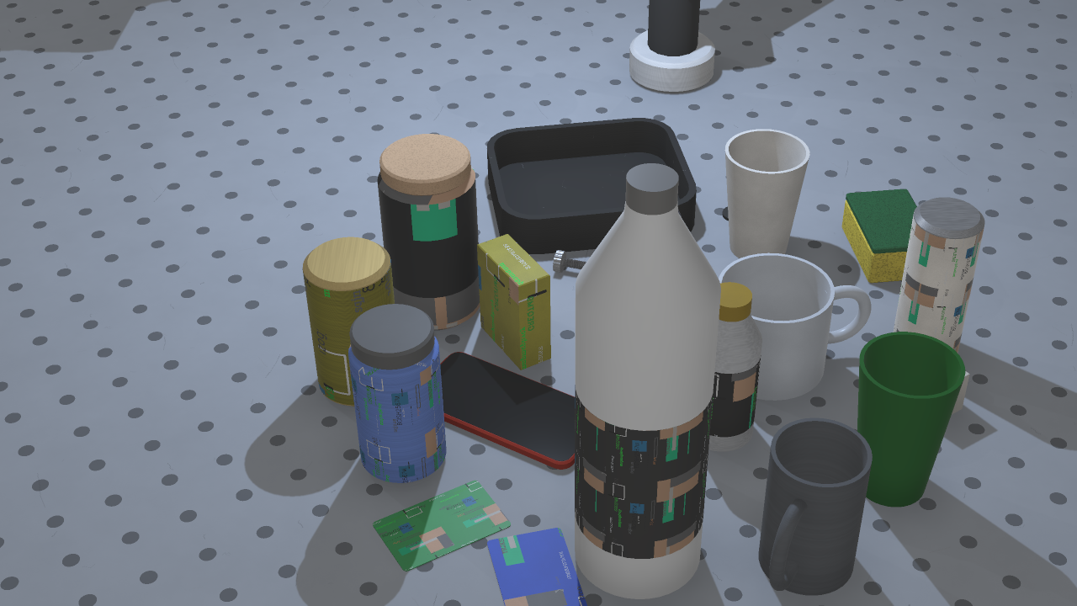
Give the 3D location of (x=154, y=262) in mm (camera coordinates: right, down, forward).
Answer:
(-343, -36, 1311)

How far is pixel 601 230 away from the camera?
4.286ft

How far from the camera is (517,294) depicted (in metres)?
1.14

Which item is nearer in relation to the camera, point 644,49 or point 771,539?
point 771,539

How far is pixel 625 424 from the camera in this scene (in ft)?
2.96

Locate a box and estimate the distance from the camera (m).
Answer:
[514,301], 1.150 m

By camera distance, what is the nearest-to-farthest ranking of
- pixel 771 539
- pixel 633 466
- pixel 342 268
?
pixel 633 466, pixel 771 539, pixel 342 268

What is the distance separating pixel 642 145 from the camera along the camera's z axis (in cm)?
143.5

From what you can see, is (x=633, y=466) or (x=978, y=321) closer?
(x=633, y=466)

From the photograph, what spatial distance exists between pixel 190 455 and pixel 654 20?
68.7 cm

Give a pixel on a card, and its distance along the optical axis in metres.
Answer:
(441, 525), 1.052 metres

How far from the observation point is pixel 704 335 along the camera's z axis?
874mm

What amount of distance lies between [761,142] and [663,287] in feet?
1.55

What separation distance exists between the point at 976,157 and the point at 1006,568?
53.7cm

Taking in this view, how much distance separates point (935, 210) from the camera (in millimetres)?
1122

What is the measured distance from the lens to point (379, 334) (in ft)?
3.36

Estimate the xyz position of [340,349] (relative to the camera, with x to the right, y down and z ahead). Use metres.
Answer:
(-0.150, 0.035, 1.115)

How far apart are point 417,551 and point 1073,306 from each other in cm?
60.2

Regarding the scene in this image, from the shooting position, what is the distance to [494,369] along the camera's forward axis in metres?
1.18
